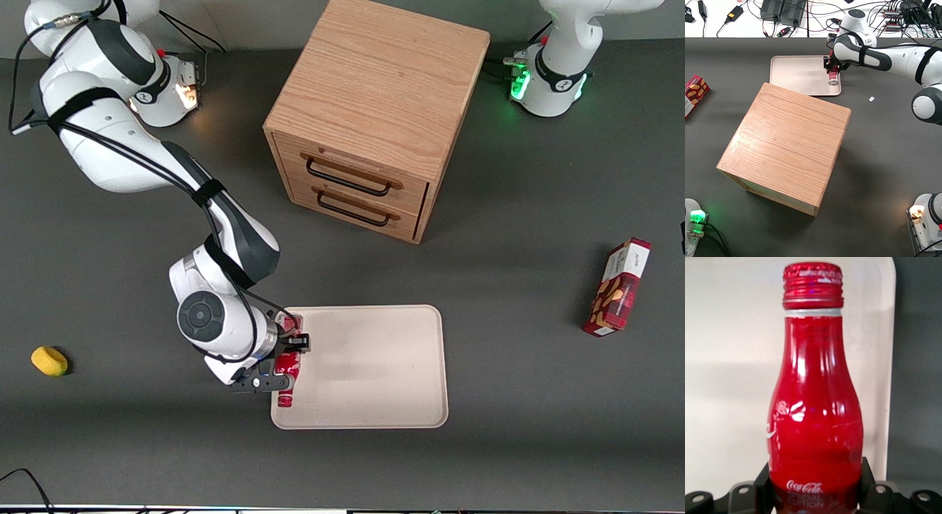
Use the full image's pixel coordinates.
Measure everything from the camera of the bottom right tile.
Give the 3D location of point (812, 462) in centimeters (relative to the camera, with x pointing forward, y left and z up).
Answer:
(9.6, 0.0, -3.1)

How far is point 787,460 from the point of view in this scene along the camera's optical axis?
0.099 meters

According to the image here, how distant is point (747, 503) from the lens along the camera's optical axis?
0.100m

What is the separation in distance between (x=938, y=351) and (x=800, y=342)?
137 mm

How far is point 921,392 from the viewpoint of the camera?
7.43 inches

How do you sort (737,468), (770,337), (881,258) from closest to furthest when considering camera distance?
(881,258)
(770,337)
(737,468)

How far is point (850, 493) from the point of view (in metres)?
0.106

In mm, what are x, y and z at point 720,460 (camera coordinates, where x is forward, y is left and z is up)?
(244, 93, -76)

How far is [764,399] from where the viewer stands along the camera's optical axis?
0.223m

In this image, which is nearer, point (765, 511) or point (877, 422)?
point (765, 511)

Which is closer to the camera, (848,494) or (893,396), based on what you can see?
(848,494)

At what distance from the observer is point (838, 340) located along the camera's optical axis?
96 millimetres

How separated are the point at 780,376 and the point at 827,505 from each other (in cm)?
5.9

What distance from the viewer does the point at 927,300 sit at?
0.179 metres

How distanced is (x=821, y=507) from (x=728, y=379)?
0.539 feet

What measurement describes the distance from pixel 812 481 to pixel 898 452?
128 mm

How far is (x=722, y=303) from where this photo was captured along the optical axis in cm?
22.1

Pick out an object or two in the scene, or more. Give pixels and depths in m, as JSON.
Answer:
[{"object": "tray", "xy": [705, 362], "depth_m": 0.234}, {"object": "bottle", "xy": [814, 418], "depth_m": 0.093}]
